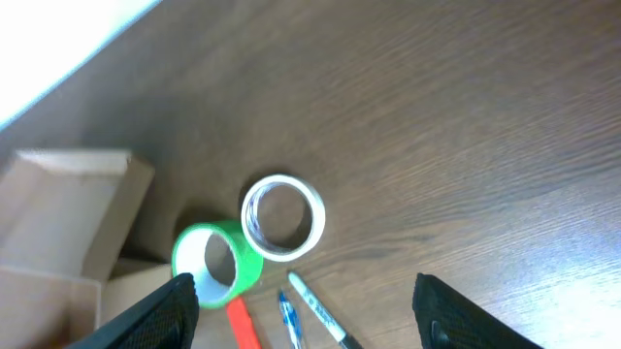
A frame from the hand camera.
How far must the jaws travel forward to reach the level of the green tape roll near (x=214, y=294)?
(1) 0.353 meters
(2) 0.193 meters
(2) 0.193 meters
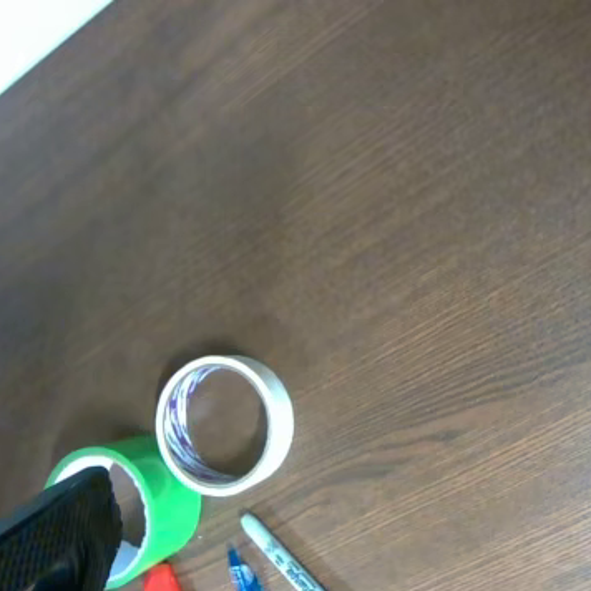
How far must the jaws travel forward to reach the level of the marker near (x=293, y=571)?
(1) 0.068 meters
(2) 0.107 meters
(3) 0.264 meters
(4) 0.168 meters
(4) 0.168 meters
